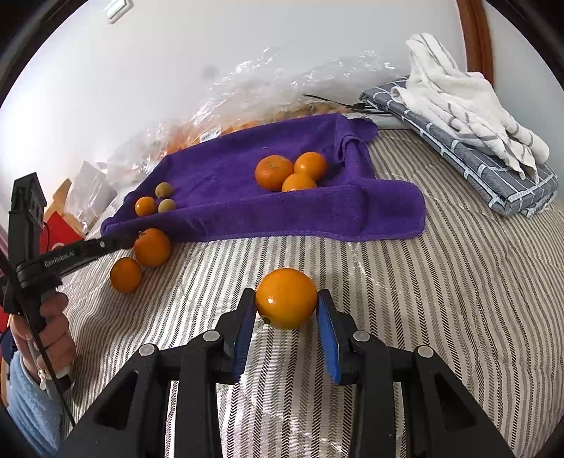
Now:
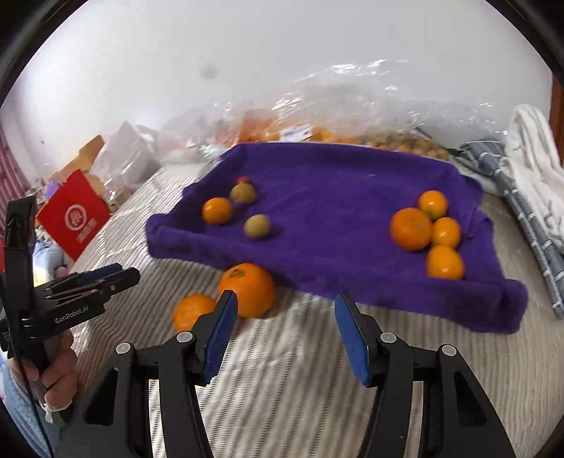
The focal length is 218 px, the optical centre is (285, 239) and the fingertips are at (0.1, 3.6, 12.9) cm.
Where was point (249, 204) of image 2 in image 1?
[169, 196]
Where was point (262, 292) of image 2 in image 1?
[160, 245]
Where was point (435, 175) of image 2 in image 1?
[321, 127]
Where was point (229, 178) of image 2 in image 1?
[157, 182]
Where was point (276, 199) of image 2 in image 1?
[188, 187]
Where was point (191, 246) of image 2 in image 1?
[124, 231]
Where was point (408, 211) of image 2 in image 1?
[269, 157]
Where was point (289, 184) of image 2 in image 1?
[199, 174]
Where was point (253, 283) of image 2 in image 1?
[152, 240]
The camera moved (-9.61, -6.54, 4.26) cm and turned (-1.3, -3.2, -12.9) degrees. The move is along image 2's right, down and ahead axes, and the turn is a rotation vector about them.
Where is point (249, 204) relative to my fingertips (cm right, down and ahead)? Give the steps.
Match in image 1: (169, 196)
Lens distortion: too large to triangulate
Estimated depth ≈ 25.8 cm
Right of the camera ≈ -4.4 cm
Down from the camera ≈ -4.2 cm
Offset = (right, down, depth) - fingertips = (-4.4, -4.2, 25.8) - (0.1, 3.6, 12.9) = (-4.5, -7.8, 12.9) cm
Between the fingers? no
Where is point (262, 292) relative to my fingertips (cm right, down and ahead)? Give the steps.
Match in image 1: (160, 245)
Lens distortion: too large to triangulate
Estimated depth ≈ 15.3 cm
Right of the camera = (x - centre x) × depth / focal length = (262 - 285) × 15.3 / 218 = -1.6 cm
Down from the camera = (y - centre y) × depth / focal length = (292 - 239) × 15.3 / 218 = 3.7 cm
Offset = (right, down, depth) - fingertips = (-1.6, 3.7, 15.3) - (0.1, 3.6, 12.9) = (-1.7, 0.1, 2.4) cm
Between the fingers? no
